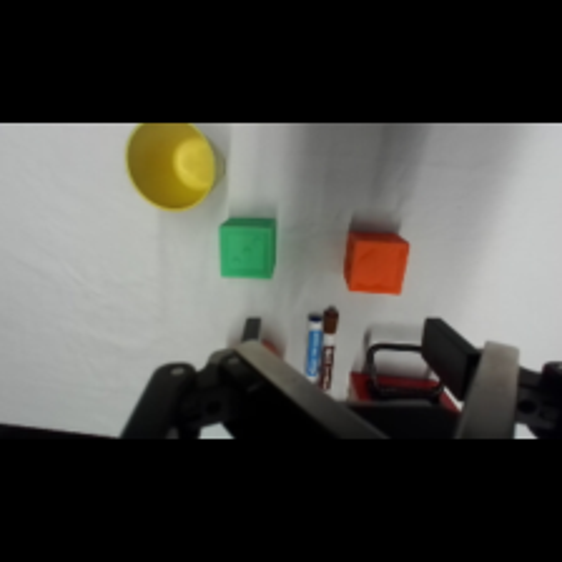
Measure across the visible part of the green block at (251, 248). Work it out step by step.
Real span ~ 5.5 cm
Opposite edges: (222, 248), (274, 248)
Span in the image = 274 - 222 = 52 px
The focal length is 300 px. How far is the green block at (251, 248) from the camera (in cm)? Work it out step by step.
Distance from the camera = focal length * real span / span in the image = 300 * 5.5 / 52 = 31.7 cm
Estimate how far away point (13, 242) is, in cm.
38.1
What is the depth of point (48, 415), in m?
0.47
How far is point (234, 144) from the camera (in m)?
0.33
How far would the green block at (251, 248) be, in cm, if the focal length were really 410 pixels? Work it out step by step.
Distance from the camera = focal length * real span / span in the image = 410 * 5.5 / 52 = 43.4 cm
